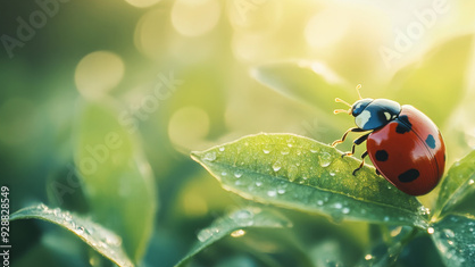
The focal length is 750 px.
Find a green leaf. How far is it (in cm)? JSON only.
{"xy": [308, 180], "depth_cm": 4.4}
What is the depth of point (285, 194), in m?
0.043
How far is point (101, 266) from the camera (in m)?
0.051
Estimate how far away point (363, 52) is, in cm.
6.5
